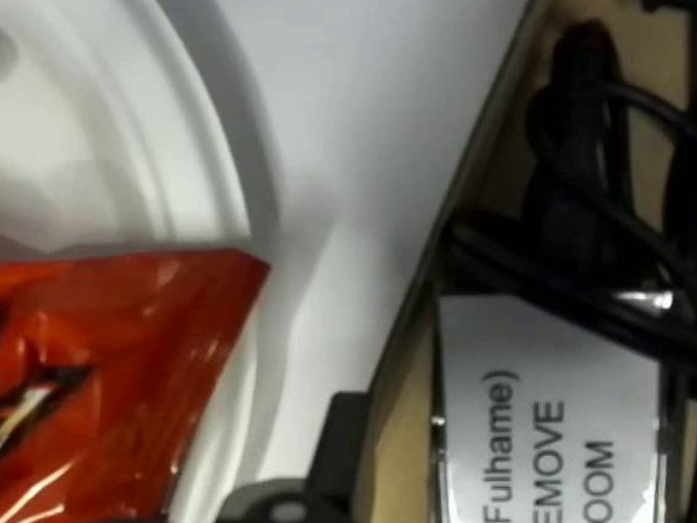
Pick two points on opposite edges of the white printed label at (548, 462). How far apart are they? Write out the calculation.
True span ≈ 4.1 cm
Endpoints: (439, 462), (657, 462)
Apparent span = 657 − 439 = 218 px
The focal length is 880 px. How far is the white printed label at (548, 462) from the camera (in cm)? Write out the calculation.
Depth = focal length × true span / apparent span = 880 × 4.1 / 218 = 16.6 cm
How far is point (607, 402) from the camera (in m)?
0.16
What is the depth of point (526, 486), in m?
0.17
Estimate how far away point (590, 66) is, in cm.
17.0
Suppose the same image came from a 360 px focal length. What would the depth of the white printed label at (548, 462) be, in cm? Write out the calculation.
Depth = focal length × true span / apparent span = 360 × 4.1 / 218 = 6.8 cm
